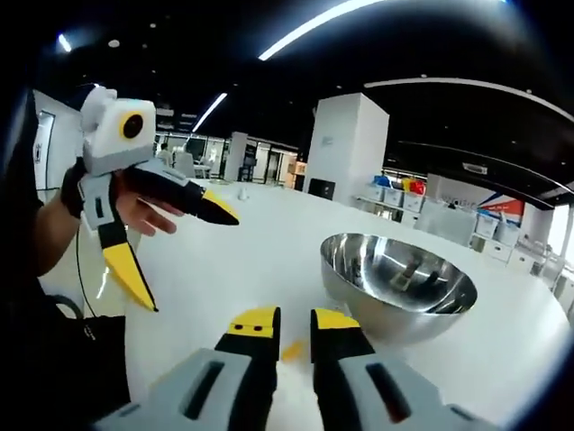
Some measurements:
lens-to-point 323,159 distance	327 cm
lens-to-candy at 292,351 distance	15 cm
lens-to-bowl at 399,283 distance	21 cm
